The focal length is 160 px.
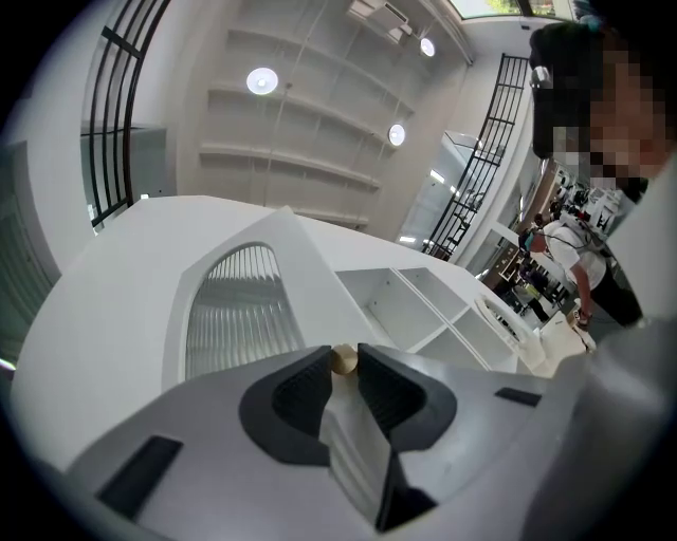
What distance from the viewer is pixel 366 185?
4829 millimetres

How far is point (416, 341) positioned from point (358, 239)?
1161 millimetres

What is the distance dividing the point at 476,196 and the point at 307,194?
4.764 m

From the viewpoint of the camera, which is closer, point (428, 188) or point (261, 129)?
point (261, 129)

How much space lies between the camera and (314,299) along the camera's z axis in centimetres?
15.1

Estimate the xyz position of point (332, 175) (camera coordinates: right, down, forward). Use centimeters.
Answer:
(-27.1, -265.4, 415.0)

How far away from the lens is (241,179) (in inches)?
123.48

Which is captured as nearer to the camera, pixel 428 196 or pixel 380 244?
pixel 380 244

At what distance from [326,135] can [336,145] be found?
38.6 centimetres

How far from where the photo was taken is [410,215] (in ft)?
17.189

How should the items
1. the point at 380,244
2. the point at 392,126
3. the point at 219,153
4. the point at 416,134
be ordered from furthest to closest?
the point at 416,134 > the point at 392,126 > the point at 219,153 > the point at 380,244

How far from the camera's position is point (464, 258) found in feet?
11.292

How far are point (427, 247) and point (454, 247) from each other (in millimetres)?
835

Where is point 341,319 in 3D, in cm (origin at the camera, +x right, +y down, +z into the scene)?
(-0.1, 4.5, 13.9)

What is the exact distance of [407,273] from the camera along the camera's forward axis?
0.727 metres

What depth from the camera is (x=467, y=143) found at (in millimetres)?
3531

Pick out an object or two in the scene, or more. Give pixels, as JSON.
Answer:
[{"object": "small round tan knob", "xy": [343, 358]}]

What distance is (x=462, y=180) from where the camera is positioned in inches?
132.35
